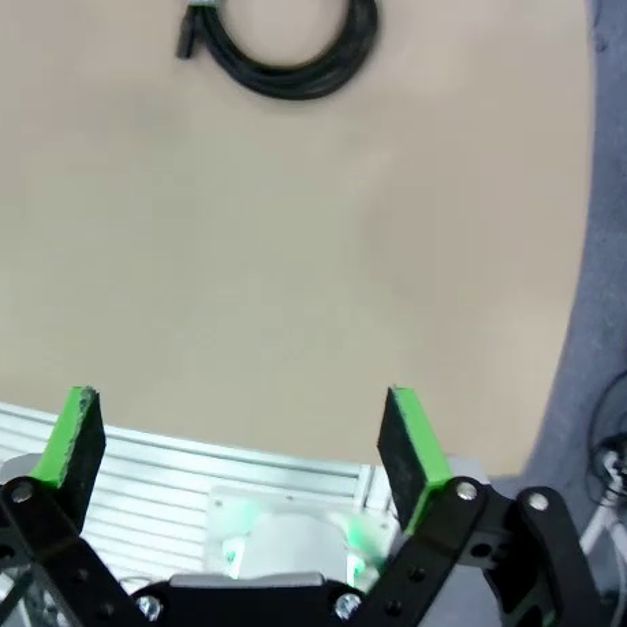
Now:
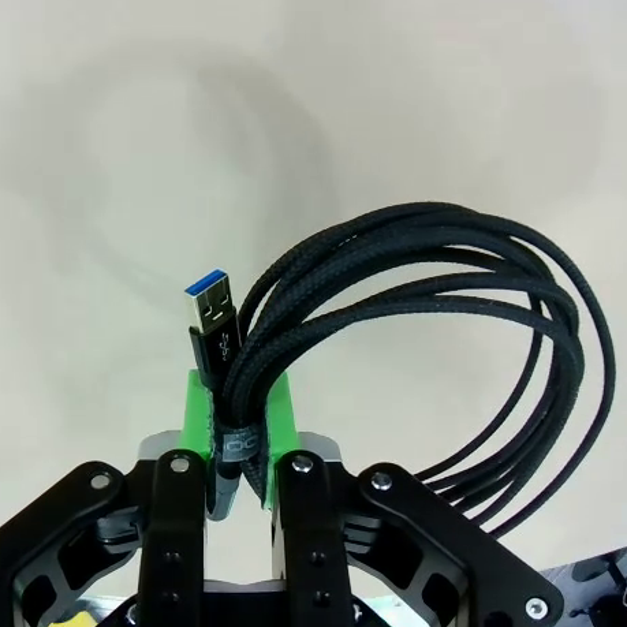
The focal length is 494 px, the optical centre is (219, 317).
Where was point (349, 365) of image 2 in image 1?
[94, 160]
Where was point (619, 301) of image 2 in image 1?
[345, 119]
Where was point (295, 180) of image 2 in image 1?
[64, 39]
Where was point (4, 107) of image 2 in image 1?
out of view
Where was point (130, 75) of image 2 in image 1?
out of view
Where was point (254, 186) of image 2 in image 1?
[43, 45]
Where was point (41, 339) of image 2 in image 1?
out of view
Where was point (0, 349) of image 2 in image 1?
out of view
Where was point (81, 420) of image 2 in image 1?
out of view
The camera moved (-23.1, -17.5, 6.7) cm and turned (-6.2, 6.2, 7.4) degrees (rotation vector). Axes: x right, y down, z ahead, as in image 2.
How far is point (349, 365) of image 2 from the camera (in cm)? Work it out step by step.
Match in image 1: (94, 160)
Lens distortion: too large to triangulate
Depth ≈ 27.6 cm
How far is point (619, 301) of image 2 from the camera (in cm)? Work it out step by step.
Match in image 1: (345, 119)
Lens distortion: too large to triangulate
Depth ≈ 25.0 cm
